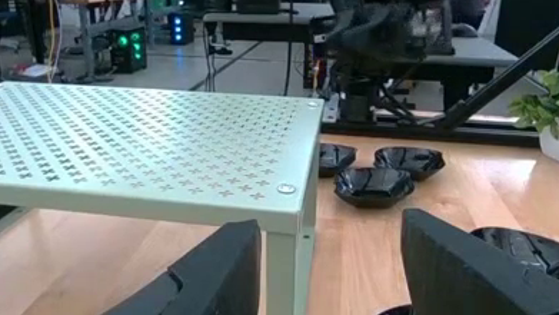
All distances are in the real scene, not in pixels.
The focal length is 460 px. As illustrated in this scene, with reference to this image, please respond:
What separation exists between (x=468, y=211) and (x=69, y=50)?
12.462 feet

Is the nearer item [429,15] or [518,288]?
[518,288]

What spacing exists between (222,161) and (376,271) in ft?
0.673

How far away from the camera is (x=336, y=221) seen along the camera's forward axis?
49.1 centimetres

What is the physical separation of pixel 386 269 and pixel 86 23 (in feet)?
11.995

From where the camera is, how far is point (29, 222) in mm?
476

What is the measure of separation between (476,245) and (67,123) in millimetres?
315

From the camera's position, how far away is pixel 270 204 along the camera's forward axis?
0.734 feet

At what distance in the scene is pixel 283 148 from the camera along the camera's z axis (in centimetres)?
30.1

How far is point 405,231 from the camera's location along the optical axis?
0.331ft

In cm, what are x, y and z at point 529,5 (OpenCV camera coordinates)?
(178.1, -108.4, 322.5)

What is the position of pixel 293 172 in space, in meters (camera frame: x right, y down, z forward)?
(0.008, 0.008, 0.262)

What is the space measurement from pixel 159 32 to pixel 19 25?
1.249 metres

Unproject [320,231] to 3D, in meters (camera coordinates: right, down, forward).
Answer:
(0.042, 0.074, 0.472)

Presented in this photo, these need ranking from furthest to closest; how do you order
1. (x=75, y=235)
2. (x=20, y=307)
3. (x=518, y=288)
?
(x=75, y=235)
(x=20, y=307)
(x=518, y=288)

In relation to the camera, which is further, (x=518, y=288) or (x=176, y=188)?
(x=176, y=188)

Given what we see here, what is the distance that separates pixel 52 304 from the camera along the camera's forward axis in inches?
14.19

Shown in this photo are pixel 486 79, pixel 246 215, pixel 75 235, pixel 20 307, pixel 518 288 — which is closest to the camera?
pixel 518 288

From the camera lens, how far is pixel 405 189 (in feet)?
1.706

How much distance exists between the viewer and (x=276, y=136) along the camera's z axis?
1.060ft

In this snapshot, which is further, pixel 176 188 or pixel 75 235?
pixel 75 235

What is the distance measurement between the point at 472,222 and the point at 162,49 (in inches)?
179.38

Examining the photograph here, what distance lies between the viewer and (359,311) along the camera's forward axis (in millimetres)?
359
